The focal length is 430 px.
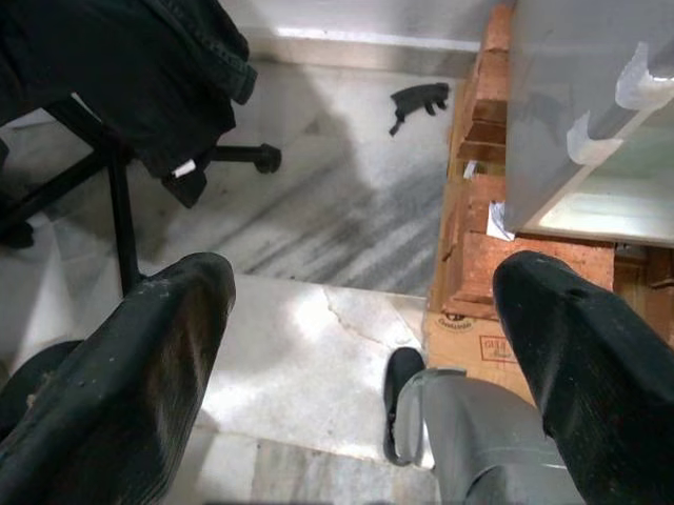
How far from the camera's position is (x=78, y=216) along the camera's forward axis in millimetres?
898

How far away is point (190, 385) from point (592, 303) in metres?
0.07

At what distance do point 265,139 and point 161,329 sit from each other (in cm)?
88.9

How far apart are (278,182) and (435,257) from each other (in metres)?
0.35

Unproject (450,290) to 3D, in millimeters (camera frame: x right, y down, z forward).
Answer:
(171, 60, 665)

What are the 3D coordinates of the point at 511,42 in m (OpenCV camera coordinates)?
(0.272, -0.333, 0.678)

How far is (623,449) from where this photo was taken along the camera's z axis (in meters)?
0.06

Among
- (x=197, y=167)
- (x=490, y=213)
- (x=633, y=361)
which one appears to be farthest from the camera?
(x=490, y=213)

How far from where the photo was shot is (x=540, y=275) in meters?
0.08

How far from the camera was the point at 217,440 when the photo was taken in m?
0.74

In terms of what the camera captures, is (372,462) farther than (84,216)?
No

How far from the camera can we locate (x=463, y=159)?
83.3 centimetres

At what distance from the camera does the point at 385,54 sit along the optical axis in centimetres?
88.3

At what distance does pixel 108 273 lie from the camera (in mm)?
864

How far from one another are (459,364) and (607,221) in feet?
1.09

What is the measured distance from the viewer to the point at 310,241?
838mm

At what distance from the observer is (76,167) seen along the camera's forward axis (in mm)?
850

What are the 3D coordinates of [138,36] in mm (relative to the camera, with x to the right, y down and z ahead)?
(-187, -202, 398)

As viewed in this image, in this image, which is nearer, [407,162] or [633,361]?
[633,361]

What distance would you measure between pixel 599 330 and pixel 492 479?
190 mm

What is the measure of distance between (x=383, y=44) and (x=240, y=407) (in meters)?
0.75

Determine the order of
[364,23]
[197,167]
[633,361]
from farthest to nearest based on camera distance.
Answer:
[364,23] → [197,167] → [633,361]

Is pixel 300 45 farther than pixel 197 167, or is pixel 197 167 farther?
pixel 300 45
